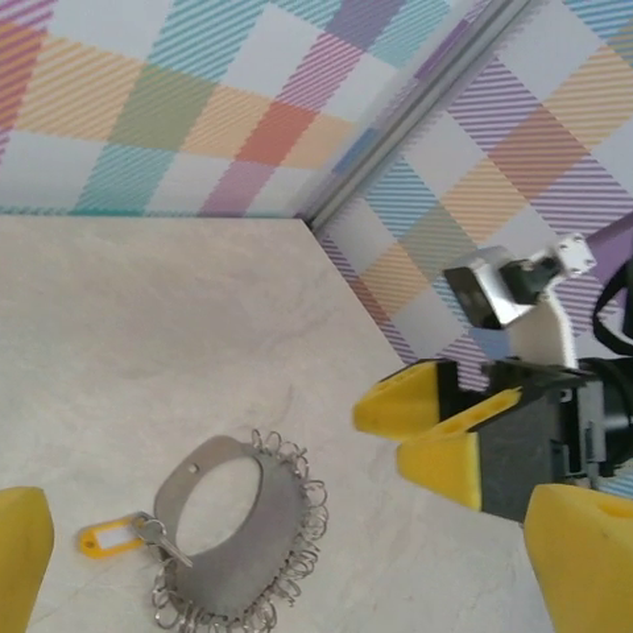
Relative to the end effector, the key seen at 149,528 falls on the left.
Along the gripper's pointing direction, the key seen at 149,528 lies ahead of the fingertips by 19.8 centimeters.
